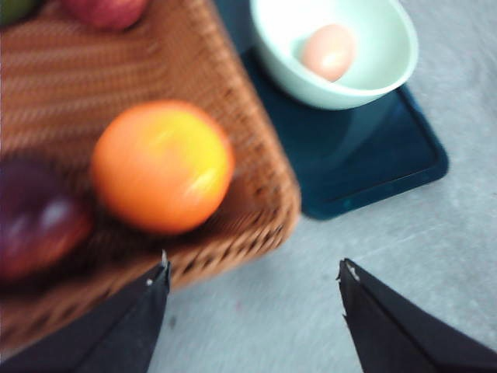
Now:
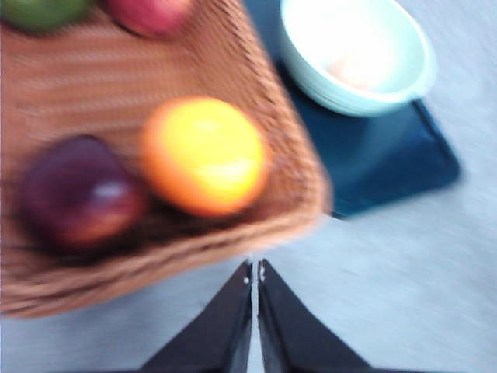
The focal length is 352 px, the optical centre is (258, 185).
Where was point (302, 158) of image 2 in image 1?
[272, 164]
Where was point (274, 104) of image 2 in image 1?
[243, 106]
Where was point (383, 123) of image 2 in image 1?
[365, 115]
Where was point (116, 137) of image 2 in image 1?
[71, 145]
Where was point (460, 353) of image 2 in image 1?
hidden
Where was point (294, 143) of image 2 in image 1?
[264, 149]
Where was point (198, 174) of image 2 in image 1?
[153, 191]
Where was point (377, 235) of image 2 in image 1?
[359, 237]
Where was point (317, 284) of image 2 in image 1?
[294, 293]
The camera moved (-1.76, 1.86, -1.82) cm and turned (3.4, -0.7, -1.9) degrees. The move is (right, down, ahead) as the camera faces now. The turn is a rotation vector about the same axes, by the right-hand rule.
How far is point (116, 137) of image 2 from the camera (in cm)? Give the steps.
Match in image 1: (71, 145)
Lens distortion: small
With the camera's turn undone = (71, 145) rotated by (-3.4, 0.7, 1.9) degrees = (79, 160)
Shift in x = 79 - 116 = -37 px
Pixels from centre = 79 - 258 = -179 px
Depth = (focal length * move right - pixels from centre * move ahead) / shift = (352 * (-1.76) - (-179) * (-1.82)) / (-37) = (-619.52 - 325.78) / (-37) = -945.3 / (-37) = 25.5 cm
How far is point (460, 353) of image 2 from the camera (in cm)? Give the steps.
Match in image 1: hidden, so can't triangulate
Estimated depth ≈ 26.9 cm
